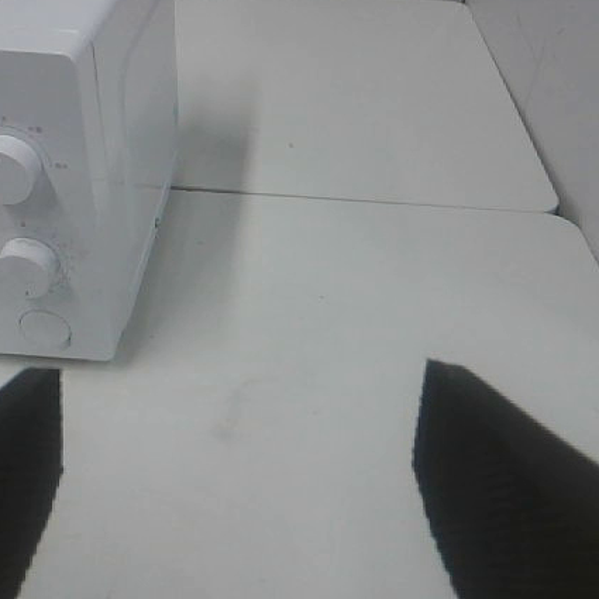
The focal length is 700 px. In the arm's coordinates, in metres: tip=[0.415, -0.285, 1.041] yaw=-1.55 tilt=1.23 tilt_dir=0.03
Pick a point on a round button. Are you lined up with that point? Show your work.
Round button: pixel (47, 330)
Going straight down, the gripper lands: below the picture
Error right in the picture: about -0.138 m
Error up in the picture: about 0.266 m
Picture right, in the arm's axes = (cos(yaw), sin(yaw)) = (cos(-1.55), sin(-1.55)) = (0.021, -1.000)
Picture up, in the arm's axes = (-sin(yaw), cos(yaw)) = (1.000, 0.021)
Move = error right * picture right + error up * picture up = -0.138 * (0.021, -1.000) + 0.266 * (1.000, 0.021) = (0.263, 0.144) m
New position = tip + move = (0.415, -0.285) + (0.263, 0.144) = (0.678, -0.141) m
Distance to move = sqrt(0.263^2 + 0.144^2) = 0.300 m
Lined up (within 0.02 m)? 0.300 >= 0.02, so no
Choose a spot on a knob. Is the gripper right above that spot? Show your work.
Knob: pixel (6, 165)
Going straight down, the gripper lands: below the picture
Error right in the picture: about -0.131 m
Error up in the picture: about 0.258 m
Picture right, in the arm's axes = (cos(yaw), sin(yaw)) = (cos(-1.55), sin(-1.55)) = (0.021, -1.000)
Picture up, in the arm's axes = (-sin(yaw), cos(yaw)) = (1.000, 0.021)
Move = error right * picture right + error up * picture up = -0.131 * (0.021, -1.000) + 0.258 * (1.000, 0.021) = (0.255, 0.136) m
New position = tip + move = (0.415, -0.285) + (0.255, 0.136) = (0.670, -0.149) m
Distance to move = sqrt(0.255^2 + 0.136^2) = 0.289 m
Lined up (within 0.02 m)? 0.289 >= 0.02, so no
